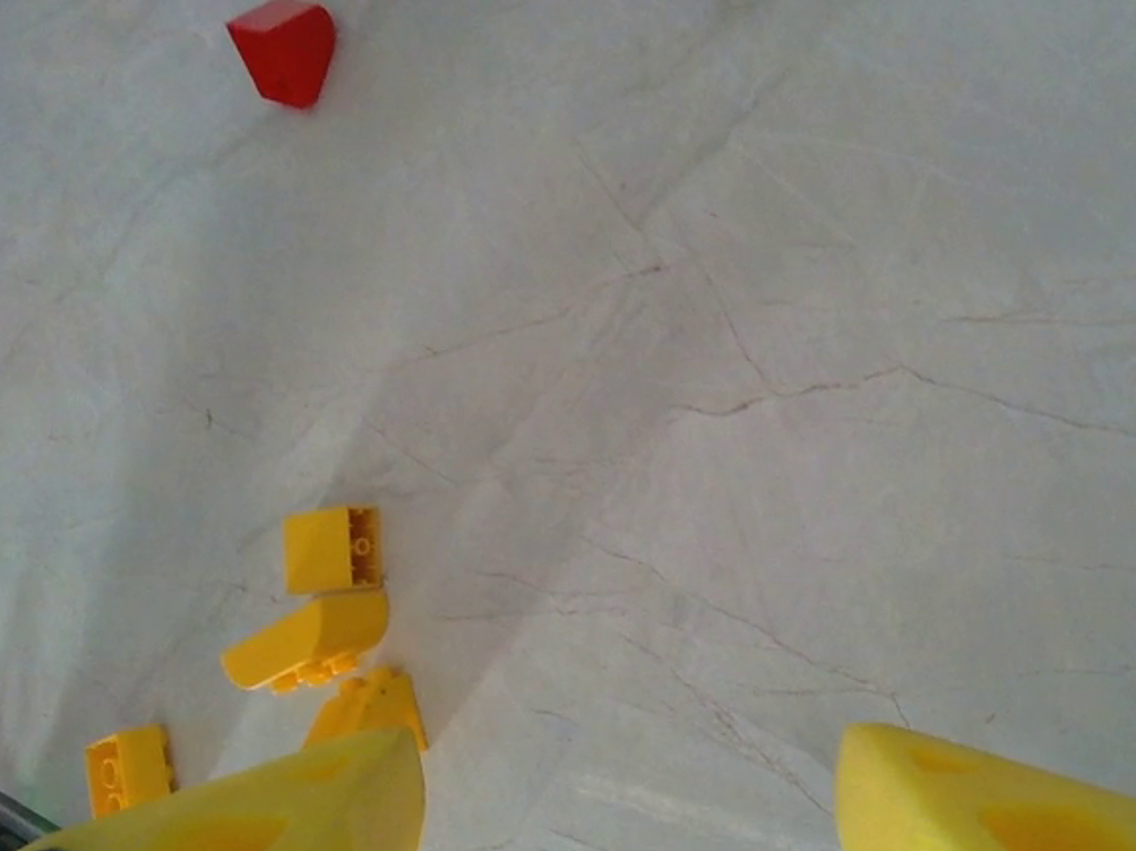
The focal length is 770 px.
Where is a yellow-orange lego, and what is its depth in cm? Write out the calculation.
Position in the image: (311, 647)
Edges: (241, 687), (387, 605)
Span in pixels = sqrt((387 - 241)^2 + (687 - 605)^2) = 167 px
Physical span ≈ 6.2 cm
Depth = focal length * physical span / span in pixels = 770 * 6.2 / 167 = 28.6 cm
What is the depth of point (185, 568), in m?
0.369
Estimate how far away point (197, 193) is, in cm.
38.1
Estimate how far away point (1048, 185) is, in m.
0.189
